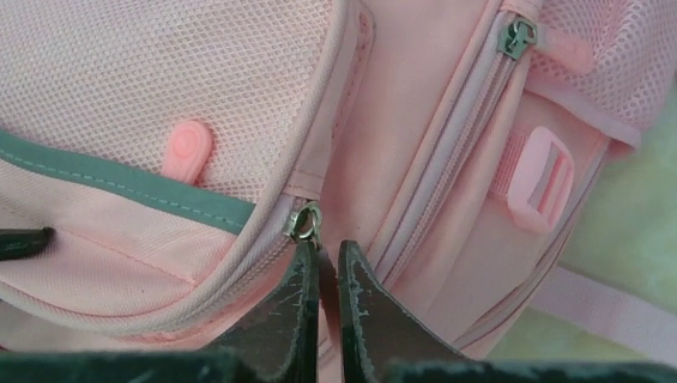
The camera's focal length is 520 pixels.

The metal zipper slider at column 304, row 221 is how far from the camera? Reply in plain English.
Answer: About 14.8 cm from the camera.
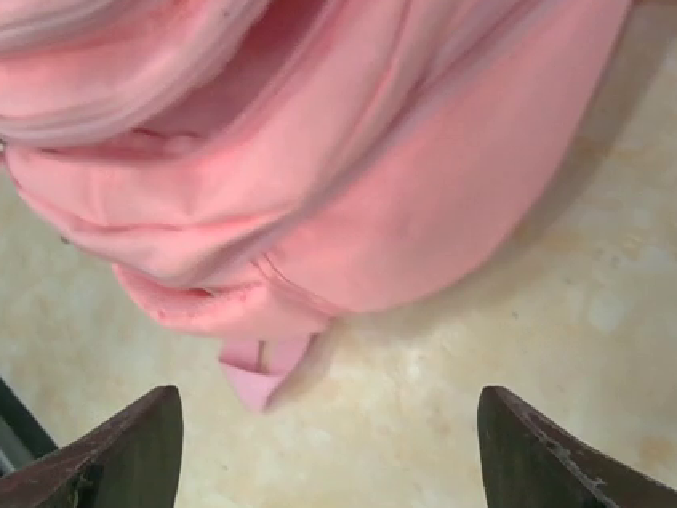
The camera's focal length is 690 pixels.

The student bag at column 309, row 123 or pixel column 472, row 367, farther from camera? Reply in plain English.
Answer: pixel column 472, row 367
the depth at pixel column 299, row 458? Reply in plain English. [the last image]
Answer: I'd say 33.9 cm.
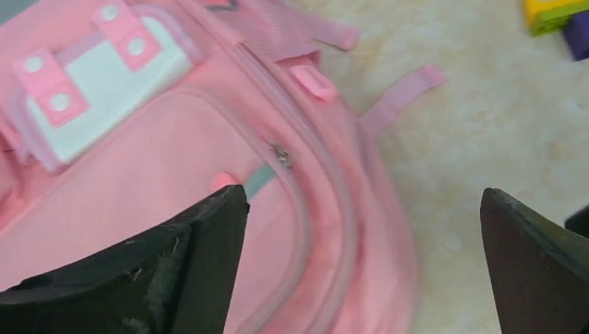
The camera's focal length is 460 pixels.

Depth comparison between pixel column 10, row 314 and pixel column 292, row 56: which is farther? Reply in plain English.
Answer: Pixel column 292, row 56 is deeper.
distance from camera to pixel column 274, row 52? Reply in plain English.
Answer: I'd say 36.3 cm.
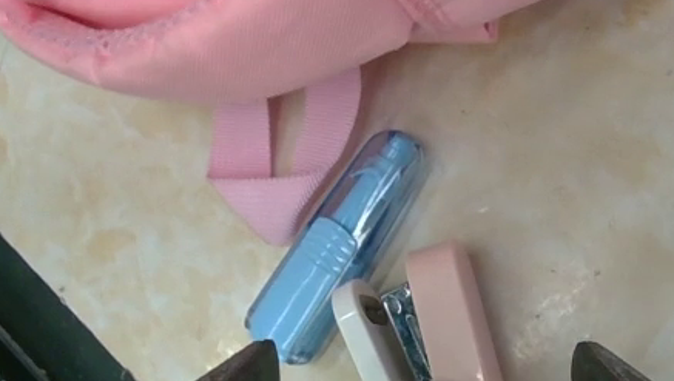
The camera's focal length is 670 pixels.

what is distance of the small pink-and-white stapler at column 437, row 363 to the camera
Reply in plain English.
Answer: 18.5 cm, roughly.
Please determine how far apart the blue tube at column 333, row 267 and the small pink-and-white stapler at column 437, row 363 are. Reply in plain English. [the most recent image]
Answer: 5.0 cm or so.
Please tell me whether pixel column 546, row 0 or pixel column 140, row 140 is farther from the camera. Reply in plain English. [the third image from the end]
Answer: Probably pixel column 140, row 140.
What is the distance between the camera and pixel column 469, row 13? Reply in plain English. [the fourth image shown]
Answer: 17.6 cm, roughly.
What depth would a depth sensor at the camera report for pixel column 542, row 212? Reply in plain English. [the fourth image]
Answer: The camera is 20.4 cm from pixel column 542, row 212.
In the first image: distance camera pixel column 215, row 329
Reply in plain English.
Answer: The camera is 15.2 cm from pixel column 215, row 329.
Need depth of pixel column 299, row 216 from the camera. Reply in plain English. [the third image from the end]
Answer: Maybe 23.6 cm.
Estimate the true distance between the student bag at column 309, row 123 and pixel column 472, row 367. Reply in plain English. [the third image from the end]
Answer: I get 13.8 cm.
